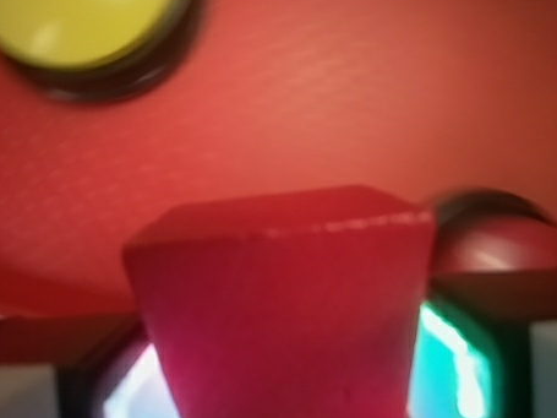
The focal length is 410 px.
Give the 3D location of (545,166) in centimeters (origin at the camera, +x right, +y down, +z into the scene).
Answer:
(12.5, -2.0, 18.0)

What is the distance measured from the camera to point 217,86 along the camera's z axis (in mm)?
159

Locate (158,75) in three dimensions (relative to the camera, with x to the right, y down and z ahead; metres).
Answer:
(-0.046, -0.051, 0.154)

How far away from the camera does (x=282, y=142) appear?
165mm

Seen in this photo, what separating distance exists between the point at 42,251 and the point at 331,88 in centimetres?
13.4

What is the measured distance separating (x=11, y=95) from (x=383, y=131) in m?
0.149

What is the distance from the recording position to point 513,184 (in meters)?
0.179

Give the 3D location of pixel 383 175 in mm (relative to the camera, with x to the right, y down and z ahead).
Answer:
(45, -14, 171)

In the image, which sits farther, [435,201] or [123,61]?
[435,201]

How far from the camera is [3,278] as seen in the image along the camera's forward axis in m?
0.157

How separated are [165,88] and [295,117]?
5.2 cm

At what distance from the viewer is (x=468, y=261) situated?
15.0 centimetres

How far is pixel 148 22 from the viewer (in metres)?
0.131

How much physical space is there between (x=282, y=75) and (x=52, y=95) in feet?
0.293

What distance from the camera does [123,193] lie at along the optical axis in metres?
0.161

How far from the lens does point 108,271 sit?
0.538ft

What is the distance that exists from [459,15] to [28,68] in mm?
173

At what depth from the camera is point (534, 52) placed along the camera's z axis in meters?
0.172

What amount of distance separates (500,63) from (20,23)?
188mm
